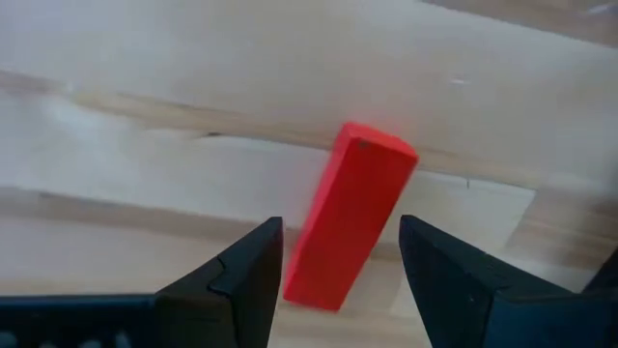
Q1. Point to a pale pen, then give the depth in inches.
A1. No pale pen in view, so I can't say.

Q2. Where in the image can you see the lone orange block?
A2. (350,215)

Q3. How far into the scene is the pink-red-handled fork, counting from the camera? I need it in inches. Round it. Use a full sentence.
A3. I can't find the pink-red-handled fork in this picture.

